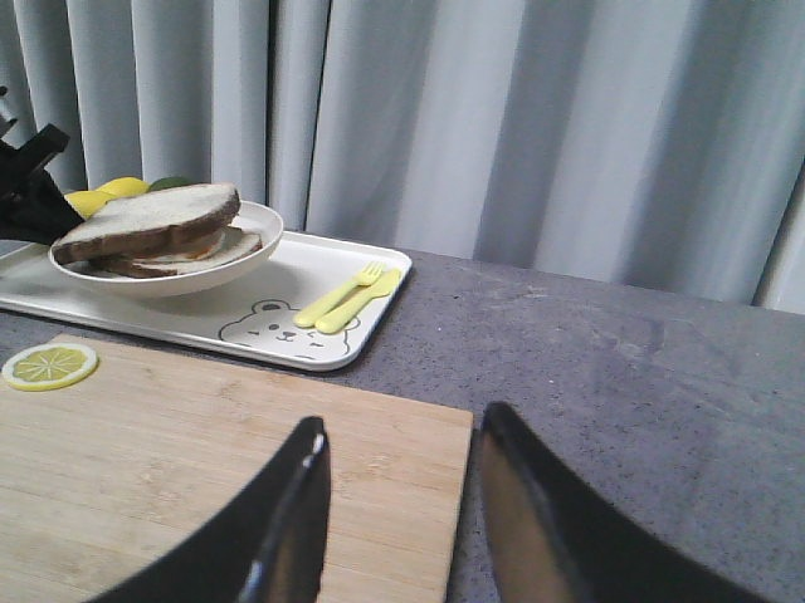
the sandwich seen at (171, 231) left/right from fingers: left by 19.2cm
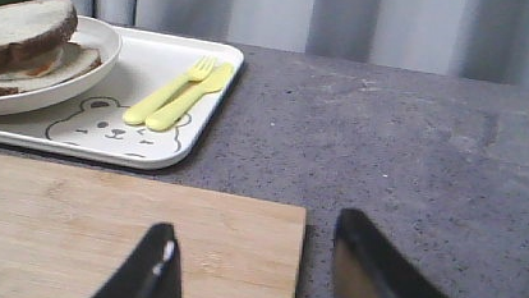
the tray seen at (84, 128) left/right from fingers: left by 14.7cm
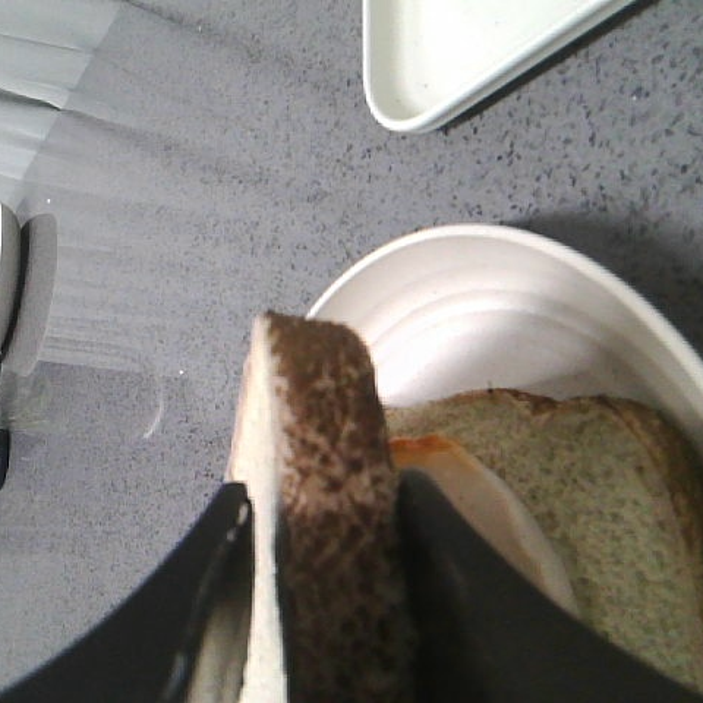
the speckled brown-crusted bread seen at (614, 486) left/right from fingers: right by 5.5cm
